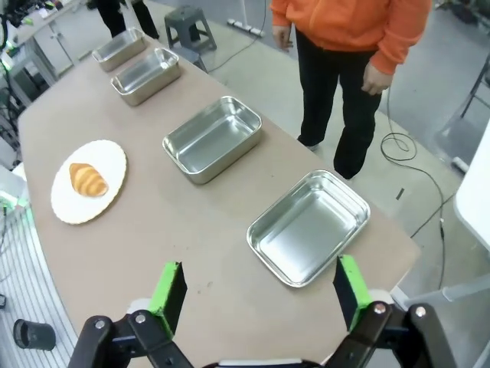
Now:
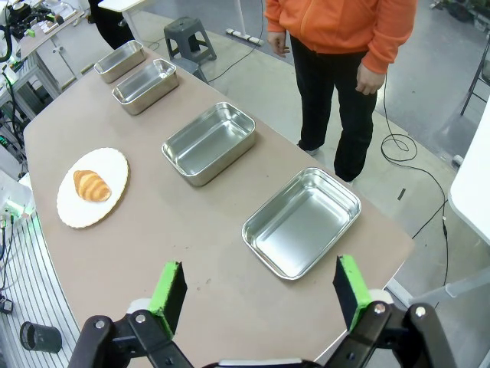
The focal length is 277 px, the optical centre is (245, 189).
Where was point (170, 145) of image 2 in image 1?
[171, 139]
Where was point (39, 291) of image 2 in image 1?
[32, 286]
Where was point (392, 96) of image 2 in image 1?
[393, 94]
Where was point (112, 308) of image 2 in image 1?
[111, 308]
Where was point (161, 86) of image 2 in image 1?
[163, 76]
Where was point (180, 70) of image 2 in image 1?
[182, 61]
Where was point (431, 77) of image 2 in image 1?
[433, 77]
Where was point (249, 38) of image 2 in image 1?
[250, 29]
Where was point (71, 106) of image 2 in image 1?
[68, 95]
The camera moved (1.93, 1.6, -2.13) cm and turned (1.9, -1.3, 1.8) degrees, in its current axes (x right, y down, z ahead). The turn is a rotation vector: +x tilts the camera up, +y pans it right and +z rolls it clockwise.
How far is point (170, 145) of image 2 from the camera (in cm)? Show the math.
Same point in image 1: (171, 139)
Lens distortion: small
Without the rotation = (171, 139) rotated by (-1.9, 1.3, -1.8) degrees = (177, 151)
Shift in x = 177 - 170 = 7 px, too small to triangulate
Depth by eye ≈ 57.7 cm
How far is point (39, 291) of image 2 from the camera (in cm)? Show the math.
Same point in image 1: (32, 286)
Lens distortion: too large to triangulate
Depth by eye ≈ 65.1 cm
